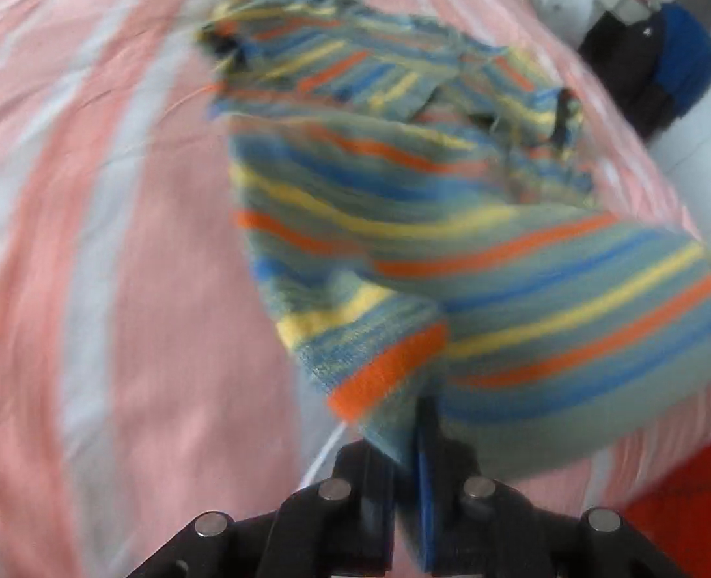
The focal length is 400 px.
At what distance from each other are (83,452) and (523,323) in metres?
0.196

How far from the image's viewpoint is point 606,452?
0.642 feet

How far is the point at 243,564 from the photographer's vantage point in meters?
0.063

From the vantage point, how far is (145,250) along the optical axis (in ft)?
0.563

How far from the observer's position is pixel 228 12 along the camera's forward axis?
0.839ft

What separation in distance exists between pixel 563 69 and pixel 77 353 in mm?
527

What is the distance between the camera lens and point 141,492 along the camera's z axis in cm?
13.5

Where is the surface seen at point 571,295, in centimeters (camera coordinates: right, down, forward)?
(9.6, 0.2, 16.2)

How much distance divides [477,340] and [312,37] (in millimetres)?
252

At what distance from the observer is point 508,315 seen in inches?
6.21

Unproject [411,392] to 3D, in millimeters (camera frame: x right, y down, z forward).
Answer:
(15, 28, 107)

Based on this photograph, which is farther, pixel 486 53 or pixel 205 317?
pixel 486 53

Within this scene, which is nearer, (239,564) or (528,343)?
(239,564)

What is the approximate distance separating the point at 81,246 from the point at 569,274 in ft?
0.755

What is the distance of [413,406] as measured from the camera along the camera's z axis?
0.105 metres

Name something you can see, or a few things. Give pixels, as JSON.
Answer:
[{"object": "bedspread", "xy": [47, 201]}]

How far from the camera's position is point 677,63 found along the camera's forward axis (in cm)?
117.4

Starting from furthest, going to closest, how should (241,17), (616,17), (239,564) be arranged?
(616,17) → (241,17) → (239,564)
